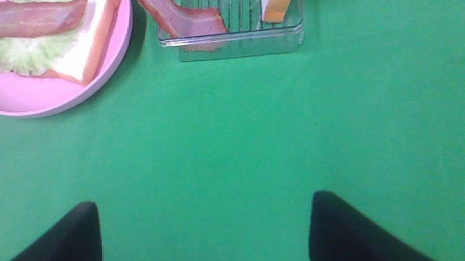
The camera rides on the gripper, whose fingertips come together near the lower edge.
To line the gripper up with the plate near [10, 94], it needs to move 197 mm to the left.
